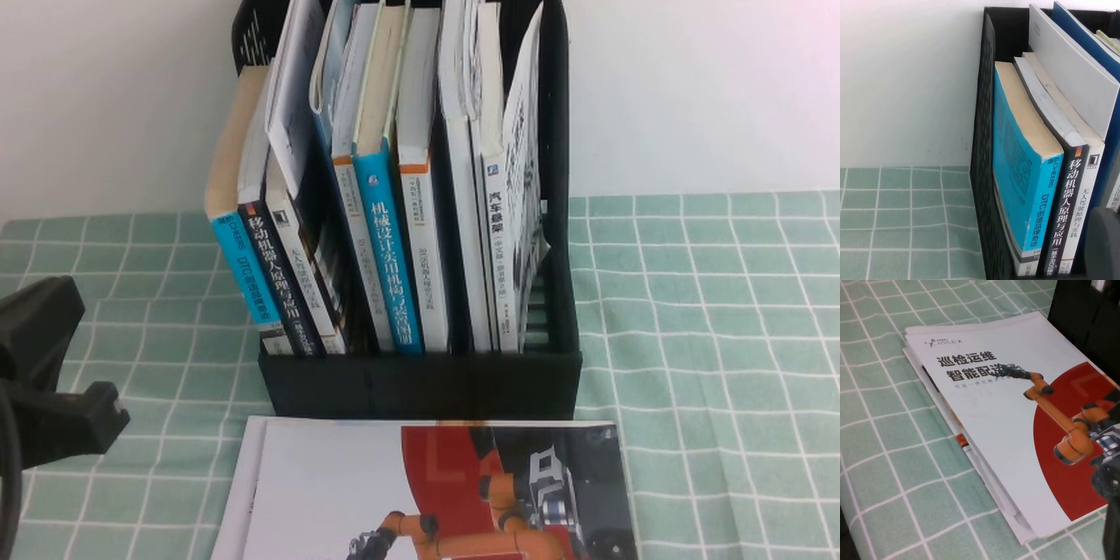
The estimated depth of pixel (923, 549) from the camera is 11.6 inches.
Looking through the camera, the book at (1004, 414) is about 15.8 inches away.
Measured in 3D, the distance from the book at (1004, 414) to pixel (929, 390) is 3.8 inches.
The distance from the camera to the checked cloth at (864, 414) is 15.4 inches.
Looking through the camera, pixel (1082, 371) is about 18.8 inches away.
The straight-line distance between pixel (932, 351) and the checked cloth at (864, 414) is 5.1 inches.
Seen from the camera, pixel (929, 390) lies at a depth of 16.7 inches.
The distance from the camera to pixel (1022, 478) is 13.4 inches.
